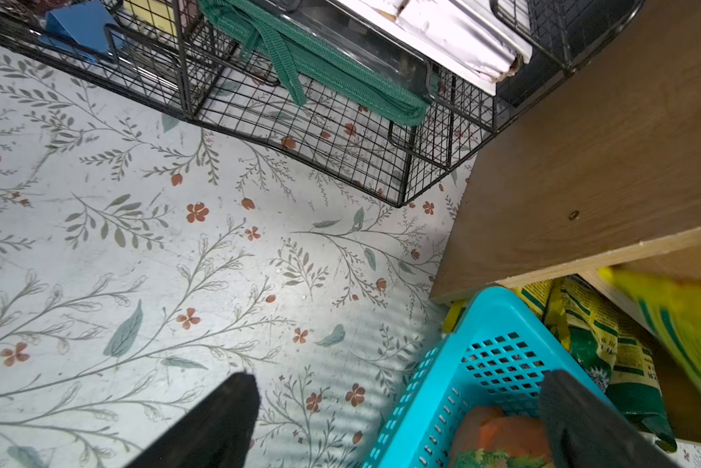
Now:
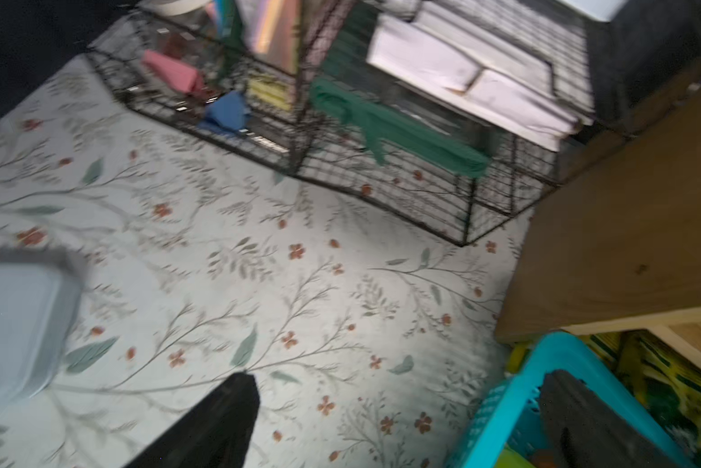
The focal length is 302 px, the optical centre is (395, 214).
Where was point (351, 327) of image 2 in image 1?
[271, 299]
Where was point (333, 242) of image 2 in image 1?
[246, 202]
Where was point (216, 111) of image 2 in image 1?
[67, 23]
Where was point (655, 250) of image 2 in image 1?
[587, 196]
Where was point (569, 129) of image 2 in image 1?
[508, 68]
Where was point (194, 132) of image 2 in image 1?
[39, 55]
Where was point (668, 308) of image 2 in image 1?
[600, 251]
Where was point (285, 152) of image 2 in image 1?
[178, 89]
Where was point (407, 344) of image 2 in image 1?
[337, 313]
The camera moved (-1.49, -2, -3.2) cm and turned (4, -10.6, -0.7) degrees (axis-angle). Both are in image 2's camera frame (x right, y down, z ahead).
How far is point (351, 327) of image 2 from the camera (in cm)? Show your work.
Match in image 1: (271, 299)
Lens distortion: small, but non-square pixels can throw off triangulation
Depth by eye ≈ 29.9 cm
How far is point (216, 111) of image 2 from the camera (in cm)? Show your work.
Match in image 1: (67, 23)
Lens distortion: small, but non-square pixels can throw off triangulation
Depth by eye ≈ 29.6 cm
